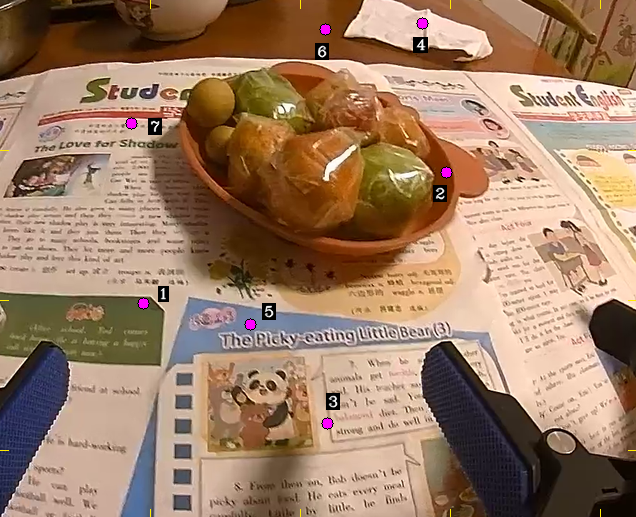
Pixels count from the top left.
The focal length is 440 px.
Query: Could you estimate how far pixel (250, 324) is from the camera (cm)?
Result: 17.5 cm
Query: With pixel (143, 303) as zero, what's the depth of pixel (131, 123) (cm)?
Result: 7.3 cm
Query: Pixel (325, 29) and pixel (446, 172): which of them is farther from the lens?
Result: pixel (325, 29)
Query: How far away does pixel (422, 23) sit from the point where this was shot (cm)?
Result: 44.5 cm
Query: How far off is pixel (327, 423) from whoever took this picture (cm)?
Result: 15.4 cm
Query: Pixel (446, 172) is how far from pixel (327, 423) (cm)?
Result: 14.3 cm
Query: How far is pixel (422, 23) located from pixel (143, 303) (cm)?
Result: 44.2 cm
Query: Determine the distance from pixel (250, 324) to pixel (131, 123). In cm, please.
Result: 15.7 cm
